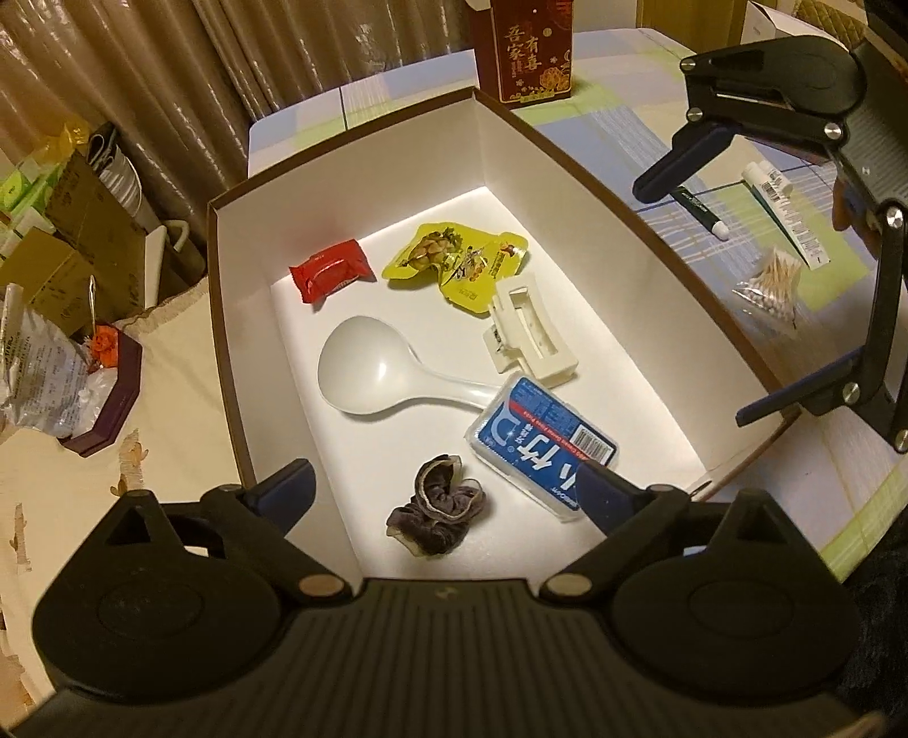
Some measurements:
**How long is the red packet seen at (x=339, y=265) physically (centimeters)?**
7 centimeters

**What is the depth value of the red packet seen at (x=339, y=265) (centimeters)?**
36 centimeters

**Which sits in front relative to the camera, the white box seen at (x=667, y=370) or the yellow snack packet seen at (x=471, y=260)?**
the white box

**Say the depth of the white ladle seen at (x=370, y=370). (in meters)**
0.32 meters

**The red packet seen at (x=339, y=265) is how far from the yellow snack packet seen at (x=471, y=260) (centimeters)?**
12 centimeters

